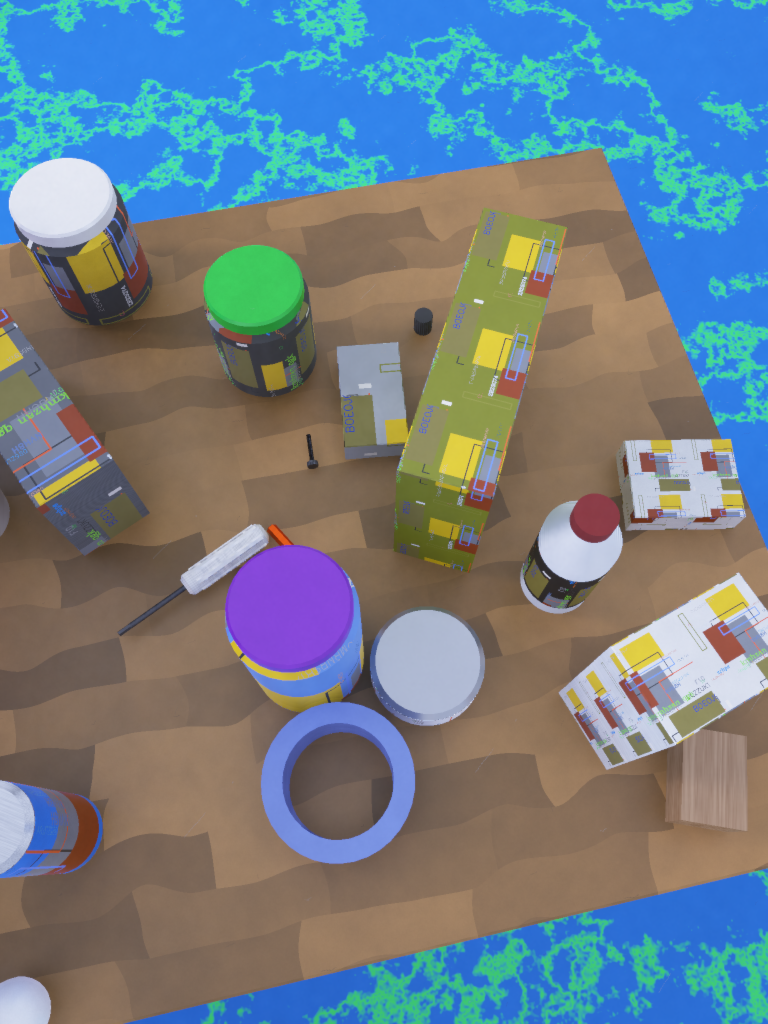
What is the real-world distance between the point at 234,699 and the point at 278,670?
0.15m

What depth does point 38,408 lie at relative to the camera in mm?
607

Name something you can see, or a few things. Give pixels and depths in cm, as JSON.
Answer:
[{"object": "jar", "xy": [296, 626], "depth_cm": 49.4}]

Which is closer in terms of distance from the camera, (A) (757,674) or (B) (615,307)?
(A) (757,674)

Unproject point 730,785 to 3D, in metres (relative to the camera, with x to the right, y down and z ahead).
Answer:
(0.241, 0.190, 0.573)

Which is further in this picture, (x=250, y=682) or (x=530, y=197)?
(x=530, y=197)

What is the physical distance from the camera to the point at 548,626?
0.65m

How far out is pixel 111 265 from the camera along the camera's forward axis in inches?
27.27

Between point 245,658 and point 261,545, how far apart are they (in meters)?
0.17

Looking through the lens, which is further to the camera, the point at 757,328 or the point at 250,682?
the point at 757,328

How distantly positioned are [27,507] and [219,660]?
21.3 cm

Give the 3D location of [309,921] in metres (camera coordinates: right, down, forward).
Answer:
(-0.052, 0.283, 0.571)

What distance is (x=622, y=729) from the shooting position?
0.54 metres

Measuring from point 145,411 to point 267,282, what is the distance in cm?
16.9

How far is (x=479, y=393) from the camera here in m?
0.55

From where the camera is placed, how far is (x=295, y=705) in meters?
0.59

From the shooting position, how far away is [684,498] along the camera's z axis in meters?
0.66

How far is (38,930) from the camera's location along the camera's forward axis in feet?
1.87
